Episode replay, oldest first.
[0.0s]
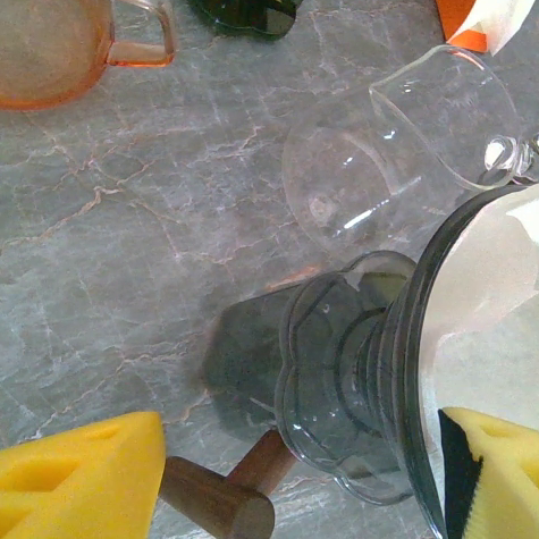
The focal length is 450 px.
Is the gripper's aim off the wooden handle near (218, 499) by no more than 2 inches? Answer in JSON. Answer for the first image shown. {"value": false}
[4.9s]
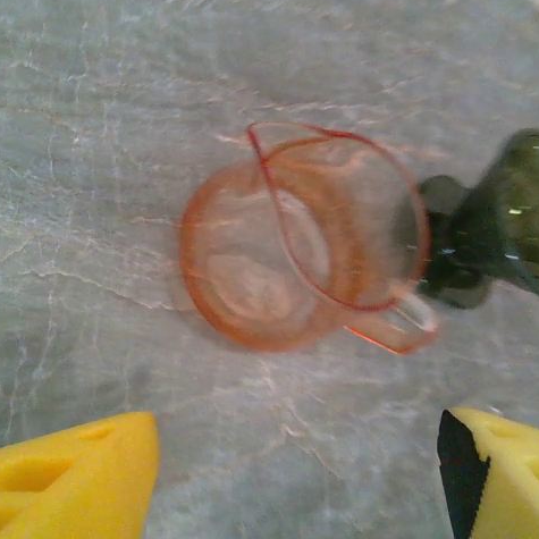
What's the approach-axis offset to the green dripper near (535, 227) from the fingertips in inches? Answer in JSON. {"value_in": 8.4}
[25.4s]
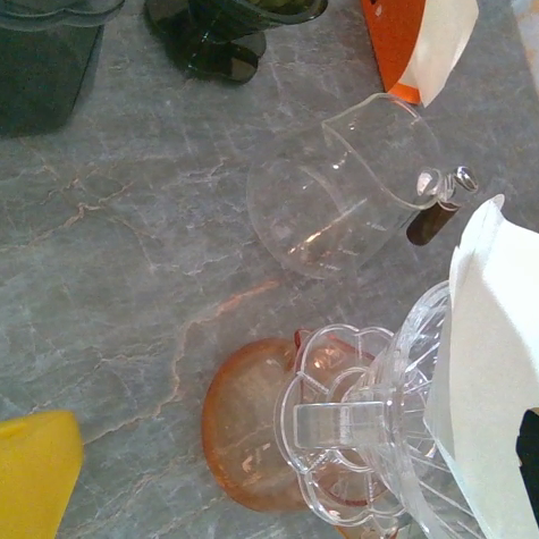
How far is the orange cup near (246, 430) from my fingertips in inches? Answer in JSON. {"value_in": 7.9}
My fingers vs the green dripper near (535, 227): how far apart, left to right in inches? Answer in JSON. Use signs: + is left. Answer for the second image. {"left_in": -6.3}
